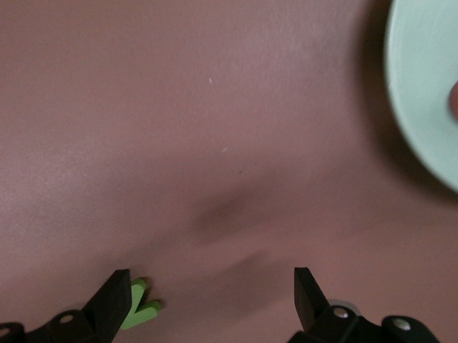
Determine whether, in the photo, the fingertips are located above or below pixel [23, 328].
Above.
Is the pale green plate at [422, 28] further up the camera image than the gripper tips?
Yes.
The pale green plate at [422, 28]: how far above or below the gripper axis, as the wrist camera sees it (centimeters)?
Up: 14.7 cm.
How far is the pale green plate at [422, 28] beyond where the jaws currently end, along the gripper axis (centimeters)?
2.0 cm.
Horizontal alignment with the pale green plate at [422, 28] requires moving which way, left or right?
Right.
